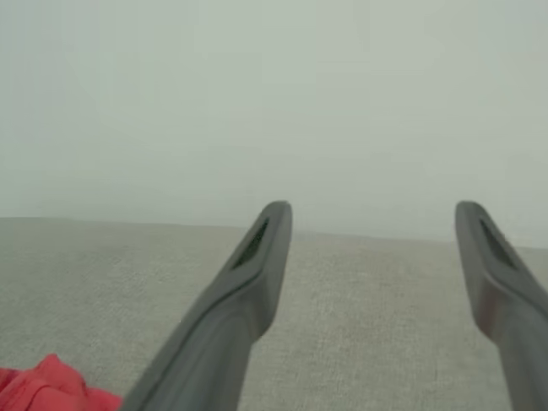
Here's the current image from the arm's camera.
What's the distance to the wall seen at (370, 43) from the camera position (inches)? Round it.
About 24 inches
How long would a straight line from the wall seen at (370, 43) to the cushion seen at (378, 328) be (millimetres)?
About 438 millimetres
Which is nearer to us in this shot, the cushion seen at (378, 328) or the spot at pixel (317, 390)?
The spot at pixel (317, 390)
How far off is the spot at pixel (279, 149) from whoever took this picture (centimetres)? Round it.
About 71 centimetres
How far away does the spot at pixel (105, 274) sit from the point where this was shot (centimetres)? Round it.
About 48 centimetres
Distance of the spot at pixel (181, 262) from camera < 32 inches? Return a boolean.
True
